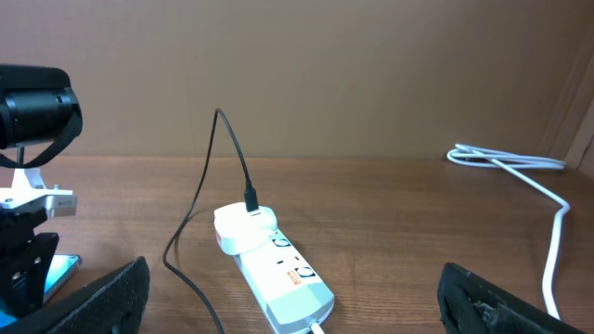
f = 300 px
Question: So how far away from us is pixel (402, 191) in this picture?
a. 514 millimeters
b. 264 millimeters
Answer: a.

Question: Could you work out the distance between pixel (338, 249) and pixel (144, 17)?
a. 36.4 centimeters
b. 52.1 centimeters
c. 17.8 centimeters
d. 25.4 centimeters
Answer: b.

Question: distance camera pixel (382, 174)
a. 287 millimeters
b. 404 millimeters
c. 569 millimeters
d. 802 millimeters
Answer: c.

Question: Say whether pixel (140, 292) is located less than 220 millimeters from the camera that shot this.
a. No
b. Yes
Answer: b.

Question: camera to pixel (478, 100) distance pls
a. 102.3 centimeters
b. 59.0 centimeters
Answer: b.

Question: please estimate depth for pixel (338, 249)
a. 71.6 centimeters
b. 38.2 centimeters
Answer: b.

